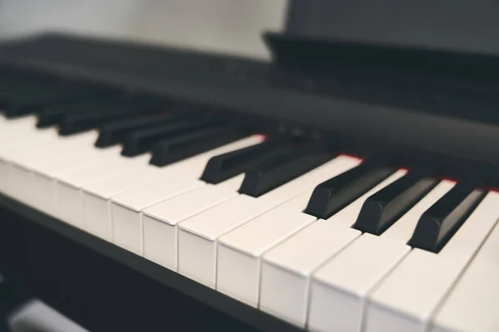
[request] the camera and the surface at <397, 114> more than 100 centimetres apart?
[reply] No
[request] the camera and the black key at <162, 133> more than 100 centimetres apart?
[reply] No
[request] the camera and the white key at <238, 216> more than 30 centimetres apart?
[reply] Yes
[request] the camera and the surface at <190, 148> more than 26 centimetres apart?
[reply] Yes
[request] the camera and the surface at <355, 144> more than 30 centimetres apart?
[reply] Yes
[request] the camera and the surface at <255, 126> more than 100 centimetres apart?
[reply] No
